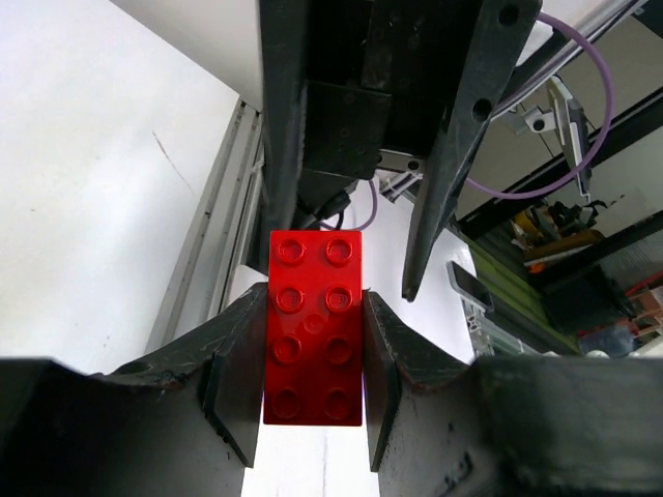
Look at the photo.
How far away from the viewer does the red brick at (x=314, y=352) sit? Approximately 130 mm.
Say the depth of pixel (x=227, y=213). Approximately 551 mm.
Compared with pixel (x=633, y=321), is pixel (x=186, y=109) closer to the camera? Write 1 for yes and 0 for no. 1
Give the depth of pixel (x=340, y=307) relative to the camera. Approximately 134 mm.
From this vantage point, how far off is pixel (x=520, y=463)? Approximately 32 mm.
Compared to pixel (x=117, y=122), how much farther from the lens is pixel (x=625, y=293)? Approximately 3449 mm.
